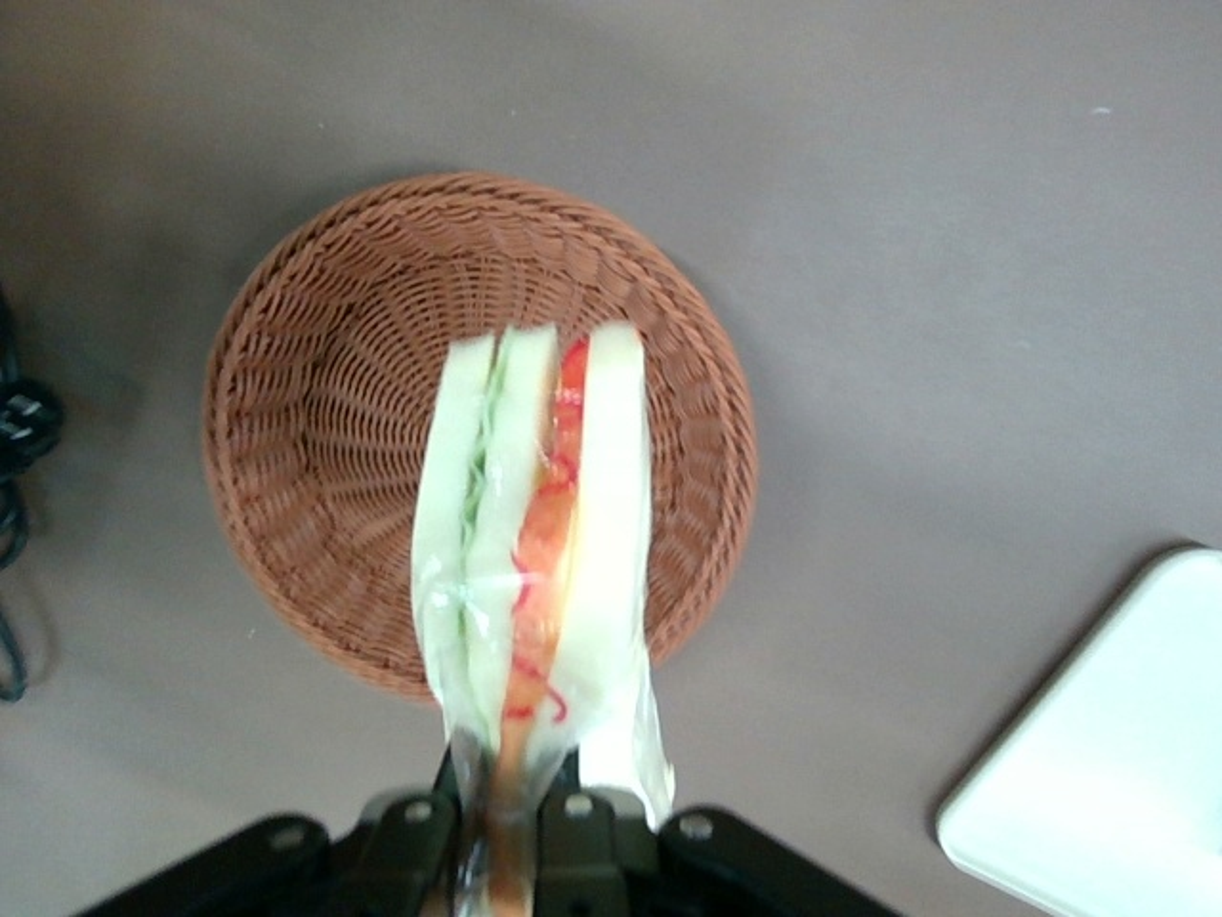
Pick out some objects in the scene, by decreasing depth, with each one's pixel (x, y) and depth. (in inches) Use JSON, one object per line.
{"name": "black cable", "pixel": [31, 415], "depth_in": 16.6}
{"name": "brown wicker basket", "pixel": [325, 365], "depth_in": 16.5}

